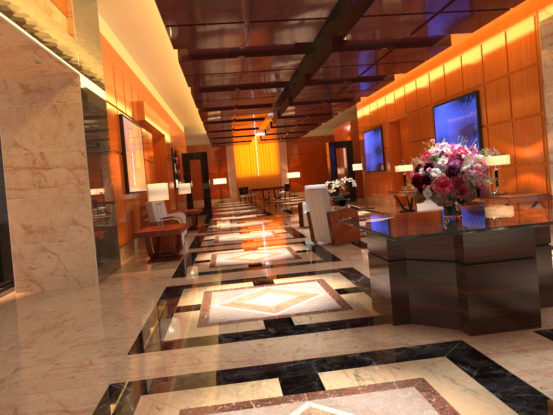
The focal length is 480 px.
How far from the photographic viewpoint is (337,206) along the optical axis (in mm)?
10231

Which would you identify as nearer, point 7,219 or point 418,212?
point 418,212

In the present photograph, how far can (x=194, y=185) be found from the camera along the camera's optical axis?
3037 cm

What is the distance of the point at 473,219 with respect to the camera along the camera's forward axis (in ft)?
12.0

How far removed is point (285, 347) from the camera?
3339mm

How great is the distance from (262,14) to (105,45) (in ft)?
11.2

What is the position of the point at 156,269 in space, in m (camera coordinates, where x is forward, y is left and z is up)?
(7.06, 1.77, -1.20)

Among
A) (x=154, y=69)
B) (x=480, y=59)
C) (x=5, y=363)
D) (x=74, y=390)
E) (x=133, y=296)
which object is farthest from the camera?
(x=154, y=69)

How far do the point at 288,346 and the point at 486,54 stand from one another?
781 centimetres

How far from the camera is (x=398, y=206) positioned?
1481cm

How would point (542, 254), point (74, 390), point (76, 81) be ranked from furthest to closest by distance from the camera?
point (76, 81) > point (542, 254) > point (74, 390)

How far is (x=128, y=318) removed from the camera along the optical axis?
14.6ft

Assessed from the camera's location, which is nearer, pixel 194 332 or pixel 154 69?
pixel 194 332

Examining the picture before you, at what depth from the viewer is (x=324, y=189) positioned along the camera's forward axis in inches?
306

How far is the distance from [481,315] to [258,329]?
1.65 meters

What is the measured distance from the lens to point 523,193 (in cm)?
774

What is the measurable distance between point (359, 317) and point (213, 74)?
6.50 metres

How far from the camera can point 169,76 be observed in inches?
508

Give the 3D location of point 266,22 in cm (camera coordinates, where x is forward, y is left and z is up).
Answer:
(642, 13, 222)

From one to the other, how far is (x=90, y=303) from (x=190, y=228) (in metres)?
7.78

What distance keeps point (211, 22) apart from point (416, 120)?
7.81m

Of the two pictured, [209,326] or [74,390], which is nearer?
[74,390]

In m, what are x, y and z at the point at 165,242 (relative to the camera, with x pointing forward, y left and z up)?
(8.76, 2.03, -1.00)
